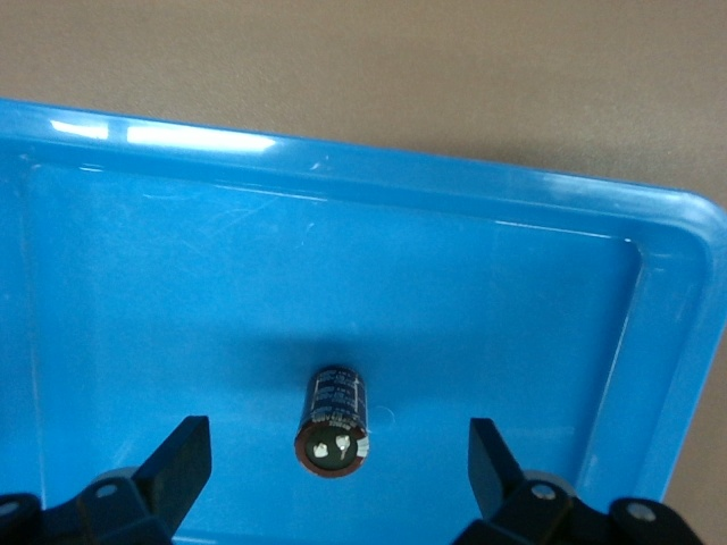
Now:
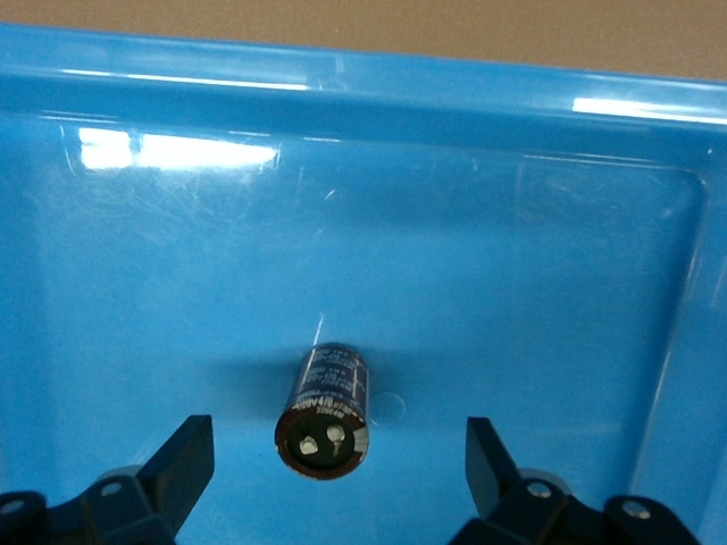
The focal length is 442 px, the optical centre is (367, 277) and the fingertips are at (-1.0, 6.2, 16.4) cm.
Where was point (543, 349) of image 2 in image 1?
[511, 366]
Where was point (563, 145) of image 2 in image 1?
[530, 216]
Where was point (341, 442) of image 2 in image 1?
[347, 448]
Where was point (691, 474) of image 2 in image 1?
[627, 463]
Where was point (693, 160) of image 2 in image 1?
[632, 235]
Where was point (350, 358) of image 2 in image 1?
[352, 378]
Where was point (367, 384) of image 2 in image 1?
[366, 399]
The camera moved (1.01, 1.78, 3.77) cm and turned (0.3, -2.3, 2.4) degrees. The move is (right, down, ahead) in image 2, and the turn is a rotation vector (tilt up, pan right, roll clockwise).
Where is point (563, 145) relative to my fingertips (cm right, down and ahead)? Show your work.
Same point in image 1: (530, 216)
Lens distortion: small
Corrected for the turn = (530, 216) rotated by (-0.3, 2.3, -2.4) degrees = (548, 210)
Shift in y = 210 - 145 = 65 px
Pixels from centre = 210 - 277 = -67 px
Depth = (focal length · move down - pixels from centre · move ahead) / shift = (442 · 1.78 - (-67) · 3.77) / 65 = (786.76 - (-252.59)) / 65 = 1039.35 / 65 = 16.0 cm
Right of the camera = (x - centre x) · depth / focal length = (563 - 367) · 16.0 / 442 = 7.1 cm
Down from the camera = (y - centre y) · depth / focal length = (145 - 277) · 16.0 / 442 = -4.8 cm
Offset = (right, down, depth) - fingertips = (7.1, -4.8, 16.0) - (-1.0, 6.2, 16.4) = (8.1, -11.0, -0.4) cm
Between the fingers? no
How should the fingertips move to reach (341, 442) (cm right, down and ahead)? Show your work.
Same point in image 1: (347, 448)
Lens distortion: small
Corrected for the turn = (347, 448) rotated by (-0.3, 2.3, -2.4) degrees = (372, 451)
Shift in x = 372 - 341 = 31 px
Pixels from centre = 372 - 367 = 5 px
Depth = (focal length · move right - pixels from centre · move ahead) / shift = (442 · 1.01 - 5 · 3.77) / 31 = (446.42 - 18.85) / 31 = 427.57 / 31 = 13.8 cm
Right of the camera = (x - centre x) · depth / focal length = (341 - 367) · 13.8 / 442 = -0.8 cm
Down from the camera = (y - centre y) · depth / focal length = (442 - 277) · 13.8 / 442 = 5.2 cm
Offset = (right, down, depth) - fingertips = (-0.8, 5.2, 13.8) - (-1.0, 6.2, 16.4) = (0.2, -1.0, -2.6) cm
Between the fingers? maybe
